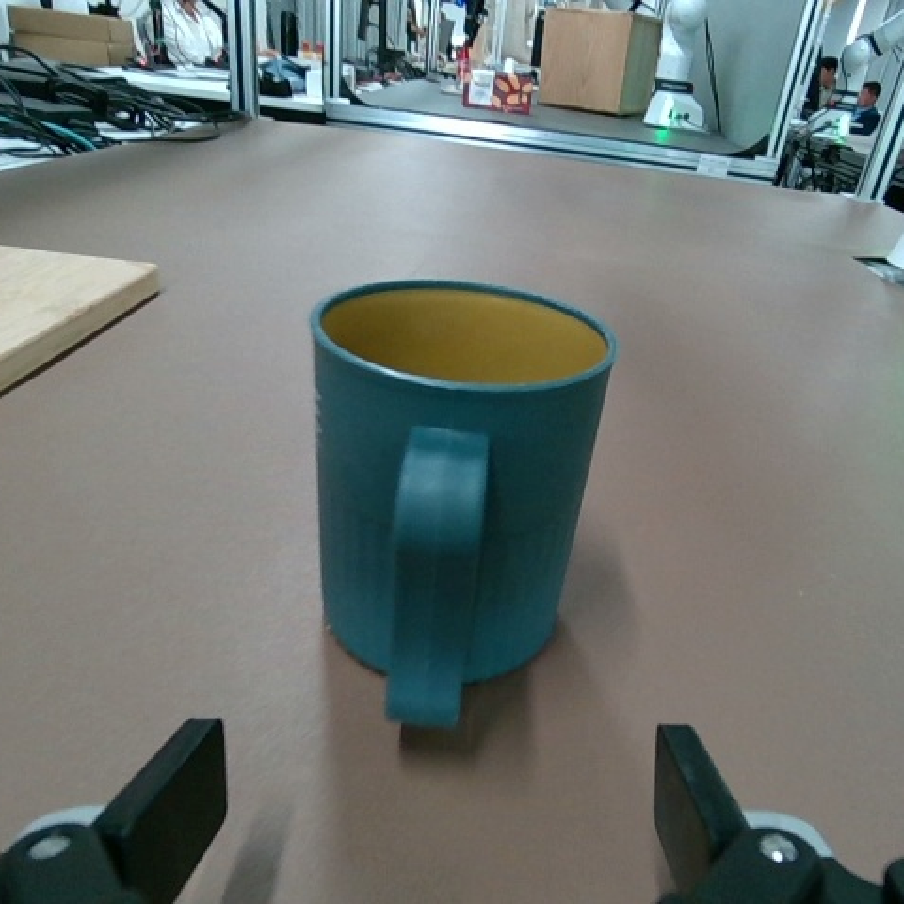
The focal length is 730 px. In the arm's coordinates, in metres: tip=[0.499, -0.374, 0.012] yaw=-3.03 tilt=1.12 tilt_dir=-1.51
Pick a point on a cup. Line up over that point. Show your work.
Cup: pixel (460, 501)
Where the gripper would land: (438, 801)
Offset right in the picture: about -0.001 m
Offset up in the picture: about 0.017 m
Picture right, in the arm's axes = (cos(yaw), sin(yaw)) = (cos(-3.03), sin(-3.03)) = (-0.994, -0.111)
Picture up, in the arm's axes = (-sin(yaw), cos(yaw)) = (0.111, -0.994)
Move = offset right * picture right + offset up * picture up = -0.001 * (-0.994, -0.111) + 0.017 * (0.111, -0.994) = (0.003, -0.017) m
New position = tip + move = (0.499, -0.374) + (0.003, -0.017) = (0.502, -0.391) m
Distance to move = sqrt(0.003^2 + (-0.017)^2) = 0.017 m
Lined up before the move (within 0.02 m)? 0.017 < 0.02, so yes
